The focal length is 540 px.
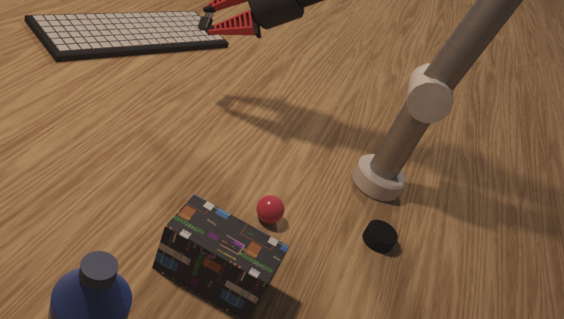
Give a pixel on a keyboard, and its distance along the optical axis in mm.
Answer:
[120,34], 986 mm

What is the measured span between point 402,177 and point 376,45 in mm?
606

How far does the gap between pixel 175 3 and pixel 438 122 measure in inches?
25.13

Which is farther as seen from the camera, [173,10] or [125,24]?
[173,10]

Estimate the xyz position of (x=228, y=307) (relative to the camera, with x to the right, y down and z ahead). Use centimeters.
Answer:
(-6.2, 17.1, 62.4)

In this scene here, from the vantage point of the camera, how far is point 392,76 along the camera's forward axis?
129.6cm

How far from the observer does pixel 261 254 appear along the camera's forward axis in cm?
61.2

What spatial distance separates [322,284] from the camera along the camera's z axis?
71.0 centimetres

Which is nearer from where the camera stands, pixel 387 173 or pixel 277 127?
pixel 387 173

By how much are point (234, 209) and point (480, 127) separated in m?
0.73

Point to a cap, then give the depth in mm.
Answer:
[380,236], 790 mm

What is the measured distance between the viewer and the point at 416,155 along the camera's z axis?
1.05 m

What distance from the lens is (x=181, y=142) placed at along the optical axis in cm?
83.6

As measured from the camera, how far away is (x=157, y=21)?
107.1 centimetres

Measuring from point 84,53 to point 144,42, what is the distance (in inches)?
4.88

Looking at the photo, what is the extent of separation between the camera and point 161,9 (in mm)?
1153

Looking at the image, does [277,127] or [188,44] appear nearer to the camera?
[277,127]

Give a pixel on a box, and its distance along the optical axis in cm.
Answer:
(219,256), 58.9 cm

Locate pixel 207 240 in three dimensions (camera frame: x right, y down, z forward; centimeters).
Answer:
(-8.3, 9.0, 60.0)

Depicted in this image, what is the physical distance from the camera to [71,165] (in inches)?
28.36

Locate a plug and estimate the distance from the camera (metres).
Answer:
(205, 21), 0.829 metres
